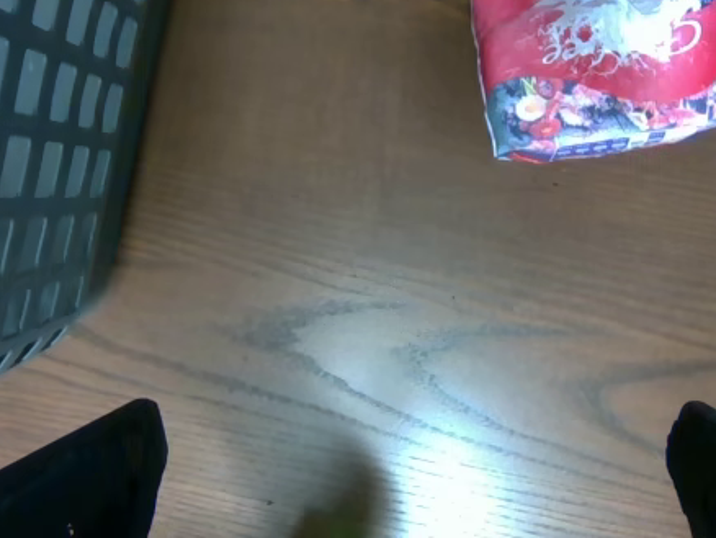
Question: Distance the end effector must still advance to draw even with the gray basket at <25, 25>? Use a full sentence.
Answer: The fingertips would draw even with the gray basket at <25, 25> after a forward move of 0.156 metres.

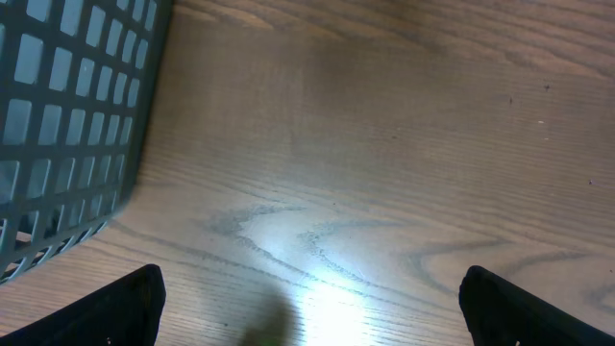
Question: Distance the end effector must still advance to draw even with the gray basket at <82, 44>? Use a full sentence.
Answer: The fingertips would draw even with the gray basket at <82, 44> after a forward move of 0.156 metres.

